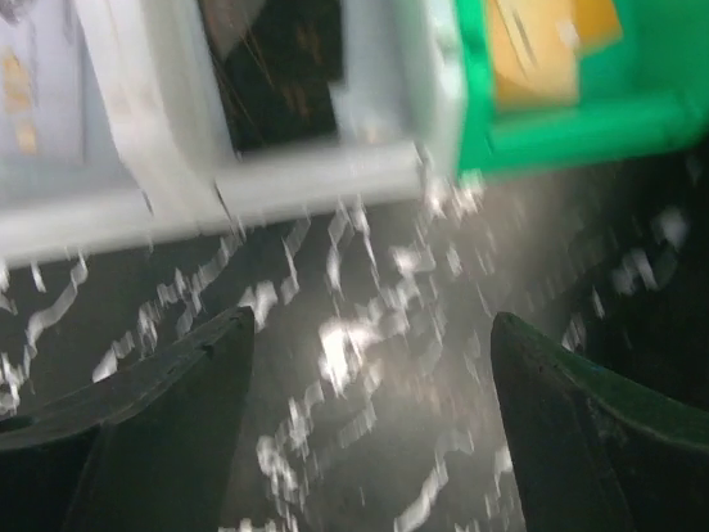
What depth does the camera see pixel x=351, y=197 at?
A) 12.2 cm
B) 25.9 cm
B)
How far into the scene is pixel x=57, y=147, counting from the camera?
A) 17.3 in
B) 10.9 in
B)
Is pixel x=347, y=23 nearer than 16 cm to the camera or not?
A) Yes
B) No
B)
